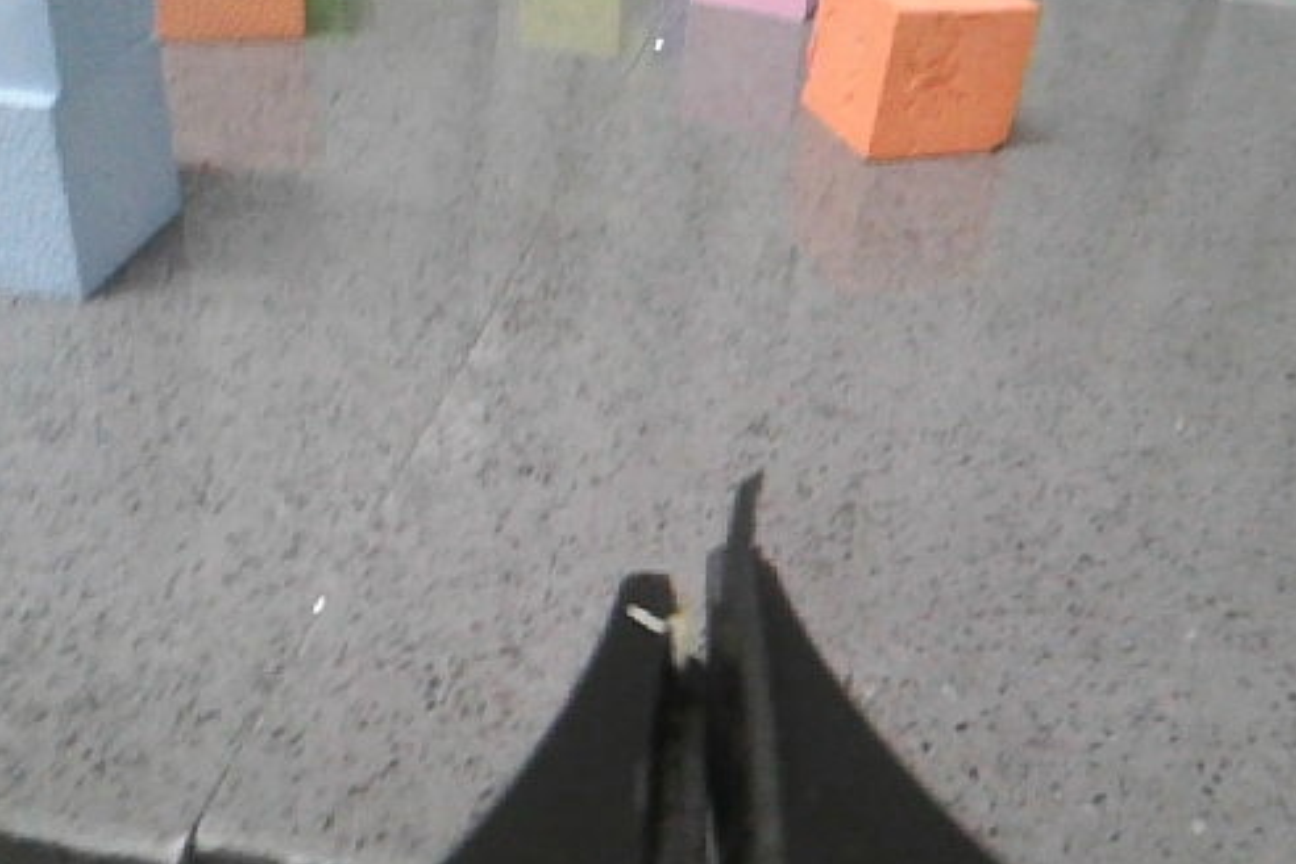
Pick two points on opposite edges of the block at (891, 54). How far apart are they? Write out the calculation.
Real size ≈ 8.4 cm
Edges: (812, 38), (1021, 81)
Size in pixels = √((1021 - 812)² + (81 - 38)²) = 213 px
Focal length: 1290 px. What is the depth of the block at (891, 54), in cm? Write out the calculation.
Depth = focal length × real size / size in pixels = 1290 × 8.4 / 213 = 50.9 cm
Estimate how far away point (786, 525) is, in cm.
31.1
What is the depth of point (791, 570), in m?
0.298
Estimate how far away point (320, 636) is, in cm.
26.8
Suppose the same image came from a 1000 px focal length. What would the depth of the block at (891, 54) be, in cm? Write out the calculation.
Depth = focal length × real size / size in pixels = 1000 × 8.4 / 213 = 39.4 cm
